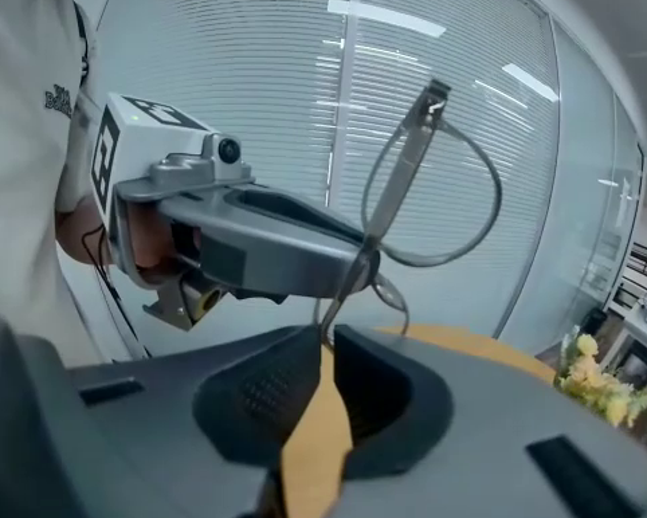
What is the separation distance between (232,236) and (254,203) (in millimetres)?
48

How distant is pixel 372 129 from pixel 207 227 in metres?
0.61

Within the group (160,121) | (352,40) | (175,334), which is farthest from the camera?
(175,334)

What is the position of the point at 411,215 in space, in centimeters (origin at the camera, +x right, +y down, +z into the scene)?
(30.6, -14.5, 65.4)

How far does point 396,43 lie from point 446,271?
867 mm

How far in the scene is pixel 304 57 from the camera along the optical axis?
0.43 metres

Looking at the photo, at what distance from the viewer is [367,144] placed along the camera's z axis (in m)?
0.55

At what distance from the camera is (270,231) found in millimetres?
96

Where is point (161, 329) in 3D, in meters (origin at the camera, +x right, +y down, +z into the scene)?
(-0.742, 0.352, 0.794)

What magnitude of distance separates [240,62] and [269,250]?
2.337ft

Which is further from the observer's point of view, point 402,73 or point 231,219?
point 402,73

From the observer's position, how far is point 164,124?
0.317ft

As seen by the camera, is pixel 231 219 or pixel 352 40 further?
pixel 352 40

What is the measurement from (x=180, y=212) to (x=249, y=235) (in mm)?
44

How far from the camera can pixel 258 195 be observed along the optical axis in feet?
0.44

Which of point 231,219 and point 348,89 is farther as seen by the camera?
point 348,89

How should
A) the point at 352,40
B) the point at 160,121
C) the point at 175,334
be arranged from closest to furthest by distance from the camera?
the point at 160,121, the point at 352,40, the point at 175,334

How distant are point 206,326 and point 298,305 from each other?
1.376 ft

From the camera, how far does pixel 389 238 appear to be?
26.94 inches

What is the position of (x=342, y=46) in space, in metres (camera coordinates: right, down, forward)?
(0.058, -0.640, 0.410)

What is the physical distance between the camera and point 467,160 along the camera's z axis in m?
0.57

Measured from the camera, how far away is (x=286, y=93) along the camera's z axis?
47.7cm

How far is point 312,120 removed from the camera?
0.52 metres
